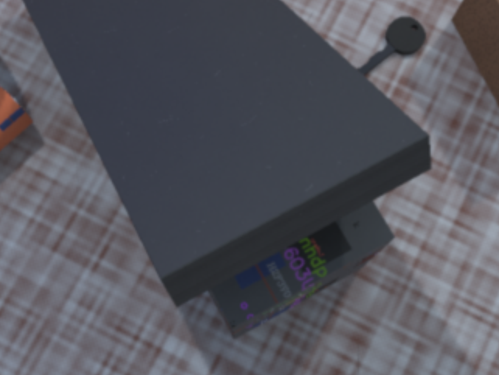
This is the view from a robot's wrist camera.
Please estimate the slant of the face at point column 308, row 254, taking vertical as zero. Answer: 90 deg.
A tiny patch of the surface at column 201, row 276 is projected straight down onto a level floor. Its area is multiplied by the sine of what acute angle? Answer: 31 deg.
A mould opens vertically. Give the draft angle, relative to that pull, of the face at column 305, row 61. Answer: 59 deg.
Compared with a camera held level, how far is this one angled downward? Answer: 75 deg.
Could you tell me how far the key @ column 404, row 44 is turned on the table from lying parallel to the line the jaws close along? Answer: 40 deg.
